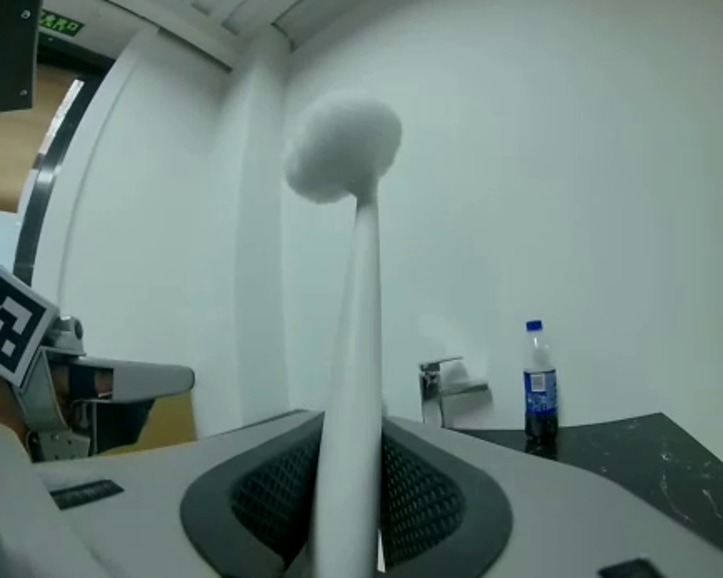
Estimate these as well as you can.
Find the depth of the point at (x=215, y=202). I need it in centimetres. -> Approx. 100.8 cm
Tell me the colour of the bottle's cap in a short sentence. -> The bottle's cap is blue.
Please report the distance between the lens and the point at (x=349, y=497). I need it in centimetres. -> Approx. 7.4 cm
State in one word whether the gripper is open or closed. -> Closed
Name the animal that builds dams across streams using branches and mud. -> The beaver
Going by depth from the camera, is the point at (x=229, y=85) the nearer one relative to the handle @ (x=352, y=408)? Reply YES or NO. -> NO
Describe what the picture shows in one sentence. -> A gripper holds a long white stick with a fluffy white head in front of a white wall, with a tap and a drink bottle by a dark countertop on the right and another gripper-like device on the left.
